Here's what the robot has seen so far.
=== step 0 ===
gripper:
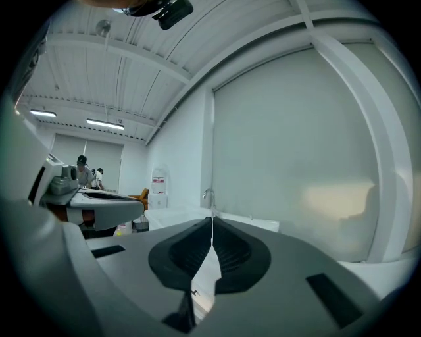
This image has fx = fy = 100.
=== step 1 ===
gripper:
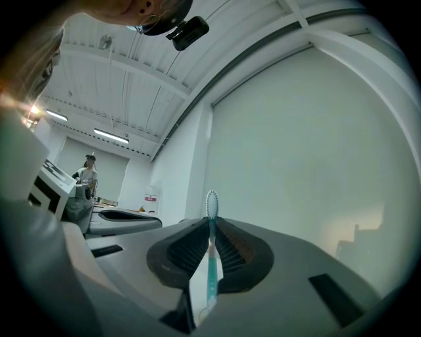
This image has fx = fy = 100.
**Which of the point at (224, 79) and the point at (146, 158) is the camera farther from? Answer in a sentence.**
Between the point at (224, 79) and the point at (146, 158), the greater distance from the camera belongs to the point at (146, 158).

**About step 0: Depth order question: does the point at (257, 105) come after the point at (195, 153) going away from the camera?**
nope

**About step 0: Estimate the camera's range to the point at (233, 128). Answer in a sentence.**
The z-distance from the camera to the point at (233, 128) is 105.8 centimetres.

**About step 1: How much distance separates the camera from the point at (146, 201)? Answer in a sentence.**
The camera is separated from the point at (146, 201) by 149.1 centimetres.

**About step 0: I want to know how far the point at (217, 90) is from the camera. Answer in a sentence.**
Along the camera's viewing axis, the point at (217, 90) is 139.1 centimetres out.

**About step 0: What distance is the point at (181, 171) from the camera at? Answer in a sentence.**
Relative to the camera, the point at (181, 171) sits at a depth of 143.3 centimetres.

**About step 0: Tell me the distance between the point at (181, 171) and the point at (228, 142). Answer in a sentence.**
The estimated distance from the point at (228, 142) to the point at (181, 171) is 80.2 centimetres.

